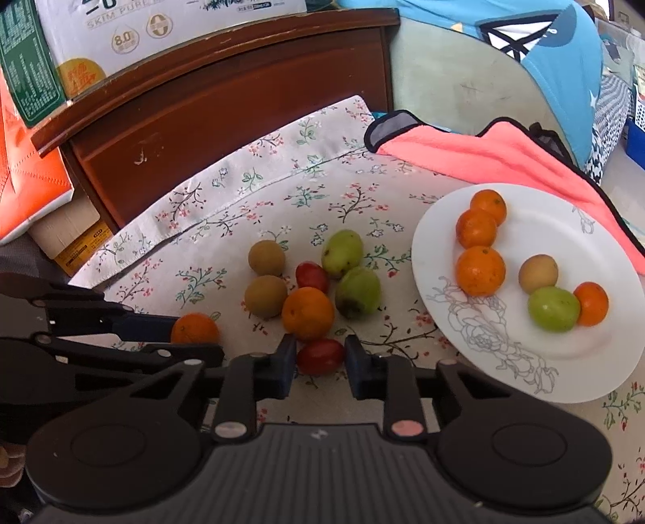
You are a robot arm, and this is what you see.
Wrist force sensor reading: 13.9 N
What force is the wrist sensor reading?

13.9 N

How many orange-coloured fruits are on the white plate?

There are four orange-coloured fruits on the plate.

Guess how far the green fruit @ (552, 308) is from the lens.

14.0cm.

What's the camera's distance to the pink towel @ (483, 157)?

25.8cm.

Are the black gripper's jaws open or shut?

They are open.

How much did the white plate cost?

I can't tell the plate's price from the photo.

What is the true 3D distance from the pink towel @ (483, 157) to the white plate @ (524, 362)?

21.7cm.

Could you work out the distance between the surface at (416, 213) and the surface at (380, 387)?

19.2cm.

